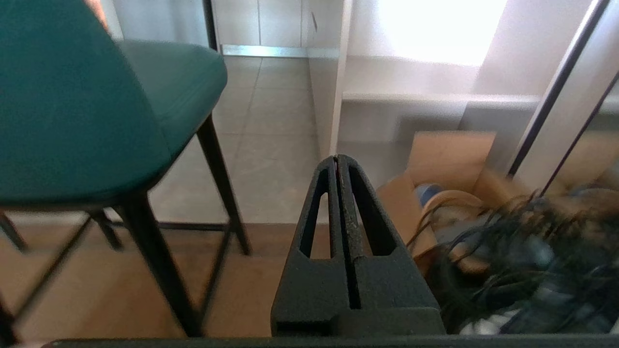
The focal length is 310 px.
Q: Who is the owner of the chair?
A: The photo cannot show that.
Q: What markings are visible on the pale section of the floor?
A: The pale section of the floor is marked by thin, straight lines that divide it into tiles.
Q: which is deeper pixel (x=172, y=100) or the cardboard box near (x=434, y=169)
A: the cardboard box near (x=434, y=169)
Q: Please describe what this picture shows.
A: The picture shows a black gripper pointing into a room, with a teal chair with dark legs on the left, and white shelving, an open cardboard box and a tangle of dark cables on the right.
